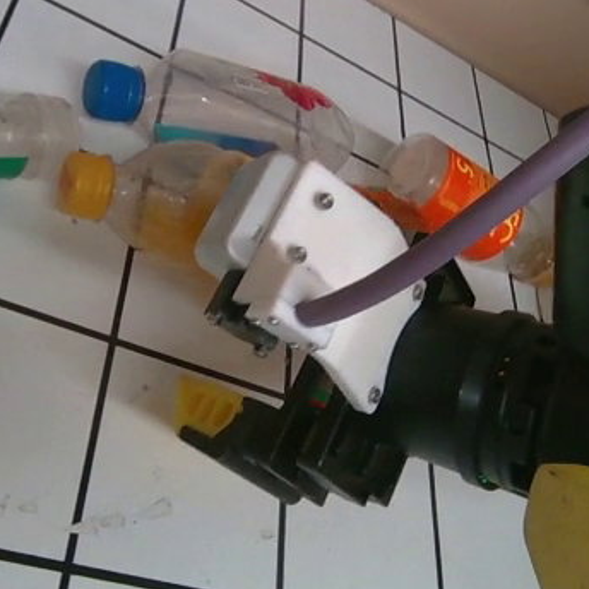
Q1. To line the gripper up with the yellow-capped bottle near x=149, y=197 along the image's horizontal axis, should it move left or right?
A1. Left.

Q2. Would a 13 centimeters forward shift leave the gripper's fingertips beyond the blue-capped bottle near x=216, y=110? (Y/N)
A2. N.

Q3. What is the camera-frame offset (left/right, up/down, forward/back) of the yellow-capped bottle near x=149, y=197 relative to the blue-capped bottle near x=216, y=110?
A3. Left by 3.0 centimeters, then down by 5.1 centimeters, then back by 6.3 centimeters.

